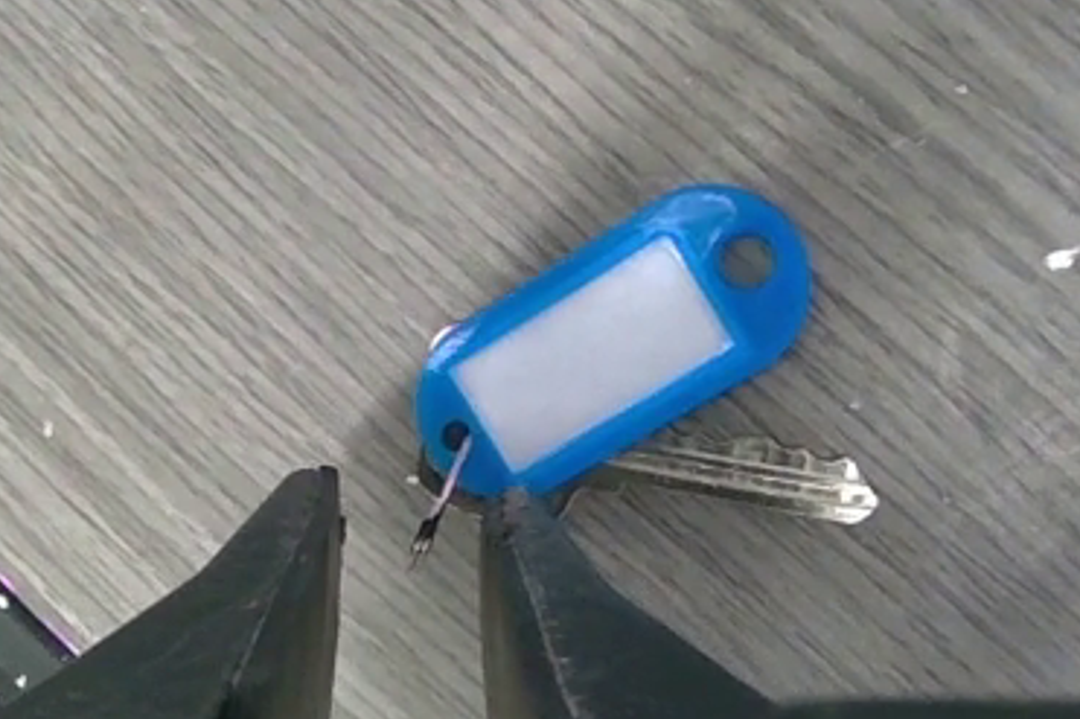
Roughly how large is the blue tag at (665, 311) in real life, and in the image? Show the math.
Actual size ≈ 4.9 cm
Edge pixels: (429, 453), (796, 233)
Size in the image = √((796 − 429)² + (453 − 233)²) = 428 px
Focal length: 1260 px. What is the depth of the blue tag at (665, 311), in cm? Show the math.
Depth = focal length × actual size / size in the image = 1260 × 4.9 / 428 = 14.4 cm
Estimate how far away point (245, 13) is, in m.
0.151
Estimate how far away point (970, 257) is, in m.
0.133
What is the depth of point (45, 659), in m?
0.182
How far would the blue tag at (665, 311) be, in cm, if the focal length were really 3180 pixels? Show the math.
Depth = focal length × actual size / size in the image = 3180 × 4.9 / 428 = 36.4 cm
